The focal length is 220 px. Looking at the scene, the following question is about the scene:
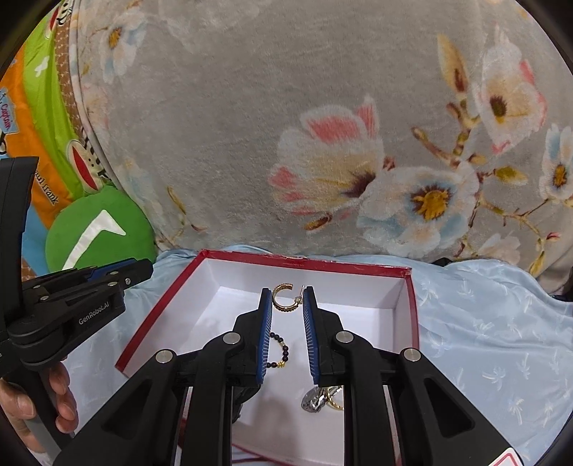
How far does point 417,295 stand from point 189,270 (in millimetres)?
364

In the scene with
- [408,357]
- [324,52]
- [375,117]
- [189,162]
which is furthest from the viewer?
[189,162]

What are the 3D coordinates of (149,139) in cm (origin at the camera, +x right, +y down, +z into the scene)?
(-26.4, -19.2, 33.1)

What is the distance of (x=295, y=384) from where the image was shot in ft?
0.79

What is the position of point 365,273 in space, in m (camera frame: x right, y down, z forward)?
(0.103, 0.043, 0.280)

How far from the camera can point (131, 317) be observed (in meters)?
0.36

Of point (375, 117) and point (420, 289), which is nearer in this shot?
point (375, 117)

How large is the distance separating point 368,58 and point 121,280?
1.079 ft

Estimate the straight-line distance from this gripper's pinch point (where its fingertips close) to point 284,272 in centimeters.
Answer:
19.6

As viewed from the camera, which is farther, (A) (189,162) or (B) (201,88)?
(A) (189,162)

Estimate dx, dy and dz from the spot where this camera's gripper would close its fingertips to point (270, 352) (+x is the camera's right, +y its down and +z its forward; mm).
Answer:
(-26, 119, 154)

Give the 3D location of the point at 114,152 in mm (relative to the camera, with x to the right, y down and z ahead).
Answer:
(-410, -210, 376)

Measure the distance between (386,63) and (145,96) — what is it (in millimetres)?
383

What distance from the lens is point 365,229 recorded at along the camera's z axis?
0.37 metres

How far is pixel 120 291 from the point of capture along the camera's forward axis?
0.10m

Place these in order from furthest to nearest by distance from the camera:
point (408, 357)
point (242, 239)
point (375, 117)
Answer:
point (242, 239) → point (375, 117) → point (408, 357)

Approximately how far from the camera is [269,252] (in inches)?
18.37

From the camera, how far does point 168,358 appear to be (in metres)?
0.06

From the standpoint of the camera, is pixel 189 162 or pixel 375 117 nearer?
pixel 375 117

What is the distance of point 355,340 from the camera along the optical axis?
75 mm

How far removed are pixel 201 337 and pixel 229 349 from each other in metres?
0.29

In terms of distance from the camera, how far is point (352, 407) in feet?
0.16

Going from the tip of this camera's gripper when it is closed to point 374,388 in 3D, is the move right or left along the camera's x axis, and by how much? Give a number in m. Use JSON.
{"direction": "right", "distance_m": 0.025}

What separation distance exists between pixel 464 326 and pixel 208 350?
35.9 centimetres

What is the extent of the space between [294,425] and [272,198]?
0.34 meters

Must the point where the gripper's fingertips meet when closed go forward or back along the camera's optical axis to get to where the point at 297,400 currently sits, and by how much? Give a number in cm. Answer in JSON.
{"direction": "forward", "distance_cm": 9.3}

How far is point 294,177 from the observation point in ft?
1.08
